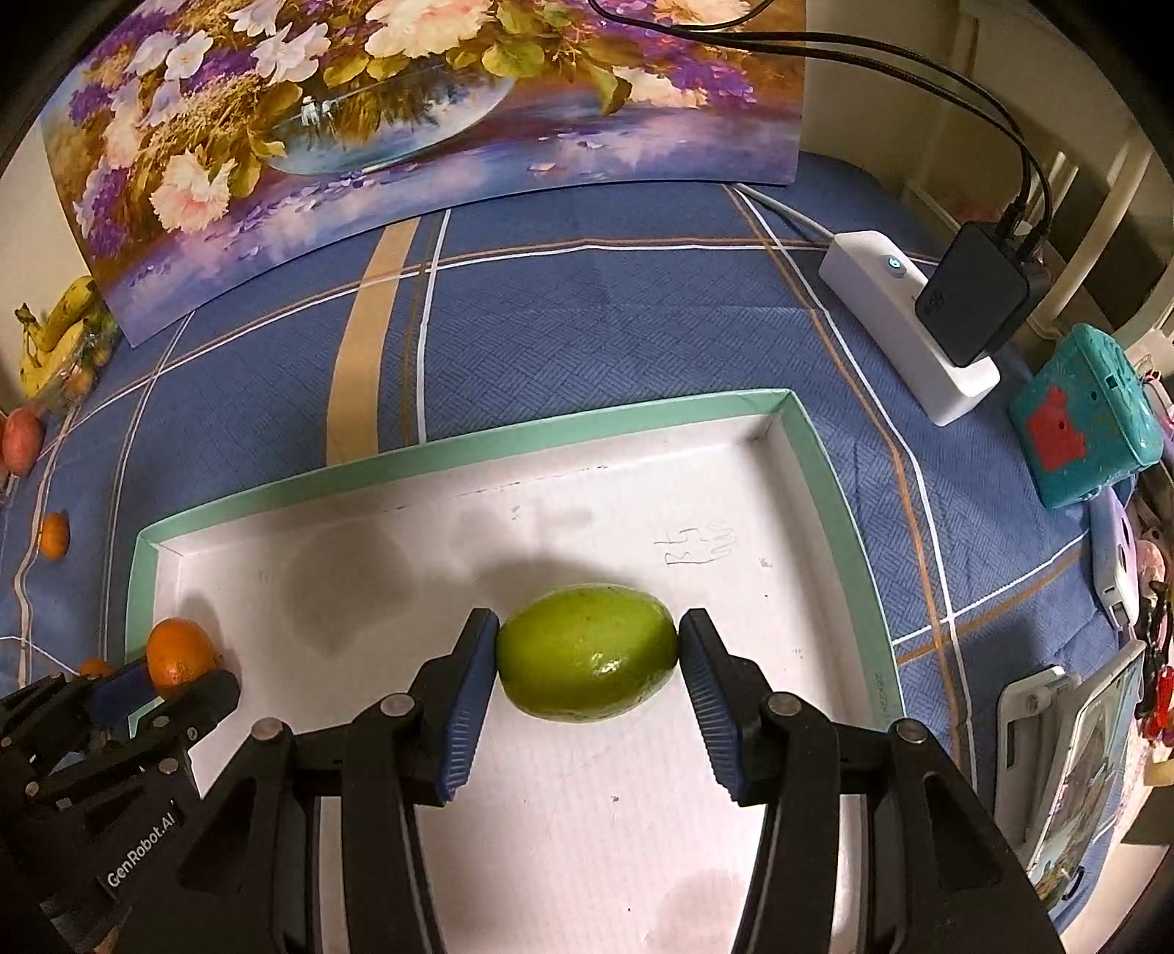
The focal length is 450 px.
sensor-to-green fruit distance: 0.101 m.
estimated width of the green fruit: 0.046 m.
